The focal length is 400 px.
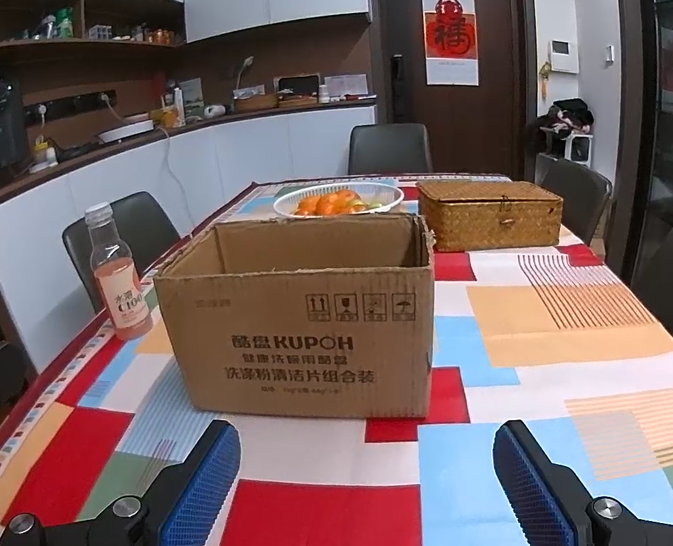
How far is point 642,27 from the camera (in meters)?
1.234

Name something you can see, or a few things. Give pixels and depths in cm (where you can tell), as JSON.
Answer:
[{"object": "cardboard box", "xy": [302, 321], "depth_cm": 30.9}, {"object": "fruit basket", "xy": [338, 200]}, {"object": "bottle", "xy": [119, 275], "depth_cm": 49.3}]

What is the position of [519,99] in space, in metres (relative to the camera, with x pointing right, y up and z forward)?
(1.120, 1.120, 2.196)

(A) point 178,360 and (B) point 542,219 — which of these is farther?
(B) point 542,219

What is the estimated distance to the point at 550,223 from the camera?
668mm

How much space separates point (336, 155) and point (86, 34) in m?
1.478

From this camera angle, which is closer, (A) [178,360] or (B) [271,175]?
(A) [178,360]

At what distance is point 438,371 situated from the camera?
40.3cm

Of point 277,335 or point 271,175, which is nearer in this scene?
point 277,335

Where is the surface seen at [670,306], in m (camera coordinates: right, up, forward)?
(0.547, -0.040, 0.497)

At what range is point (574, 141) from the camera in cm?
188.7

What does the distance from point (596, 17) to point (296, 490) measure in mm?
2490

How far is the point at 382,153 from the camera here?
5.987 feet

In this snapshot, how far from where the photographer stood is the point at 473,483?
0.273 meters

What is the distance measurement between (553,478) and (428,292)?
21.4cm

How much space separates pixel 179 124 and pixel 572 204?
1777mm

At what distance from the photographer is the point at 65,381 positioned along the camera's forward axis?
1.435 feet

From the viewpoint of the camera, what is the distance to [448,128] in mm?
2412
